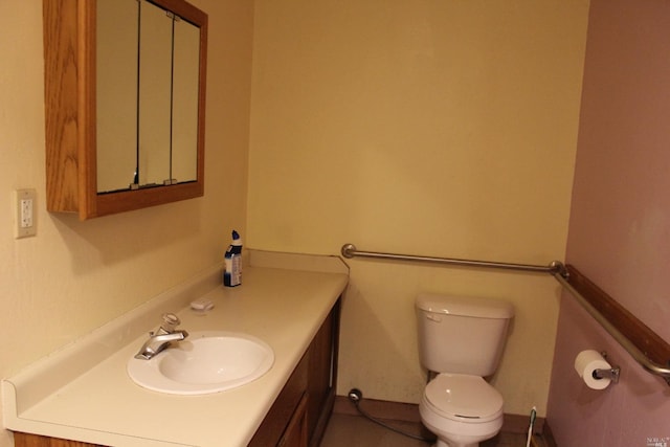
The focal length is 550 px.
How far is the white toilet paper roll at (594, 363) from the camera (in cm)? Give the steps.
Edges: (593, 349), (593, 389)
Physical size ≈ 13.5 cm
Apparent size = 389 − 349 = 40 px
Distance from the camera = focal length × physical size ÷ apparent size = 550 × 13.5 ÷ 40 = 185.6 cm
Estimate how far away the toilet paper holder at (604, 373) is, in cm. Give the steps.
Edges: (603, 351), (597, 379)
Physical size ≈ 9.5 cm
Apparent size = √((603 − 597)² + (379 − 351)²) = 29 px
Distance from the camera = focal length × physical size ÷ apparent size = 550 × 9.5 ÷ 29 = 180.2 cm
